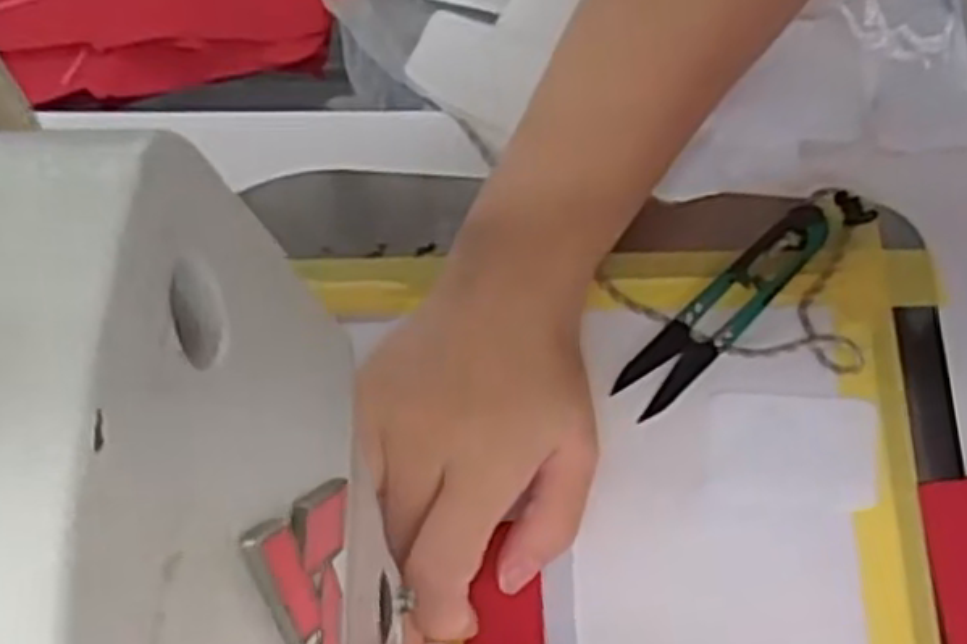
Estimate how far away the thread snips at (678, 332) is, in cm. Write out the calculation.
Edge pixels: (614, 396), (810, 203)
Physical size ≈ 10.3 cm
Size in the image = √((810 - 614)² + (396 - 203)²) = 275 px
Focal length ≈ 1050 px
Distance = focal length · physical size / size in the image = 1050 · 10.3 / 275 = 39.3 cm
